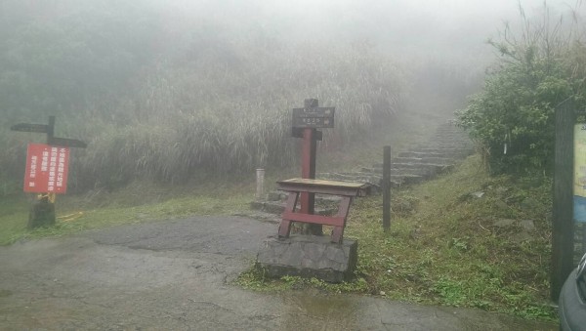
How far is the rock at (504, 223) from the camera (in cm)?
511.3
